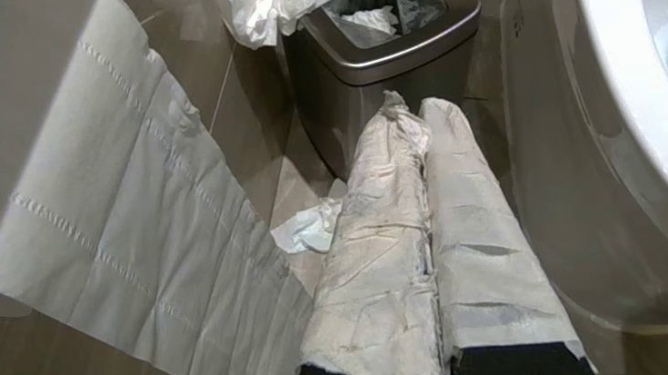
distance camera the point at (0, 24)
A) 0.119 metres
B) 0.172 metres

B) 0.172 metres

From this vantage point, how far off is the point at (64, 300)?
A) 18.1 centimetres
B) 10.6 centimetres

A) 18.1 centimetres

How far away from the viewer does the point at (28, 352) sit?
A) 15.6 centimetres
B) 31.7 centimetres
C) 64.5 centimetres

B) 31.7 centimetres

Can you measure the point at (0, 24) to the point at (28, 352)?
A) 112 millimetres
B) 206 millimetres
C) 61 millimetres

B) 206 millimetres

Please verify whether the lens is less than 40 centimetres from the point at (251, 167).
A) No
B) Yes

A) No

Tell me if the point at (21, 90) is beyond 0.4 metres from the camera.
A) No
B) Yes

A) No

